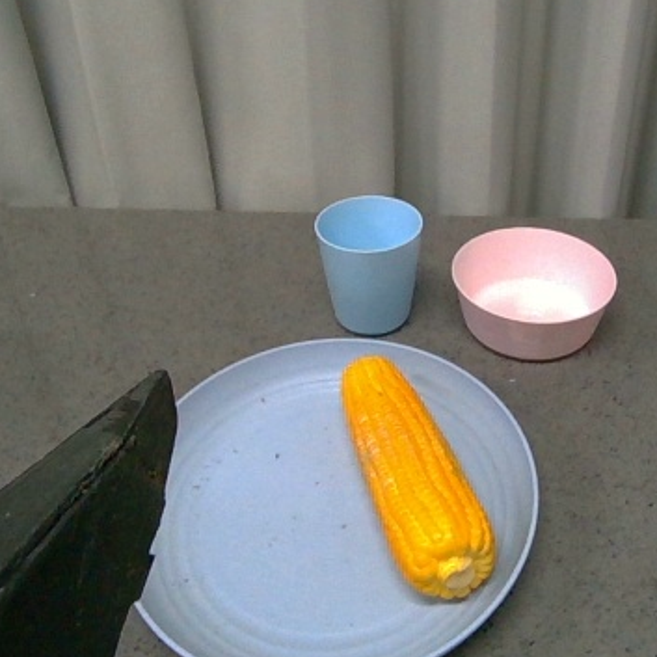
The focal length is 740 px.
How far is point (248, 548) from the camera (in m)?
0.392
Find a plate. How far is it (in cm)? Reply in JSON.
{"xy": [272, 568], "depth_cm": 38.3}
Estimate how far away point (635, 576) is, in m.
0.381
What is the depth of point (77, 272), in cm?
62.6
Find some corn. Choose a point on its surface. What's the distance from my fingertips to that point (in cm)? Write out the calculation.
Where the fingertips would meet: at (460, 389), depth: about 10.0 cm
Corn: at (432, 516), depth: about 35.8 cm
Ahead = object depth - fingertip depth = 35.8 - 10.0 = 25.8 cm
Right of the fingertips: about 0.7 cm
Down from the fingertips: about 12.0 cm
Straight-line distance = sqrt(ahead^2 + right^2 + down^2) = sqrt(25.8^2 + 0.7^2 + 12.0^2) = 28.5 cm
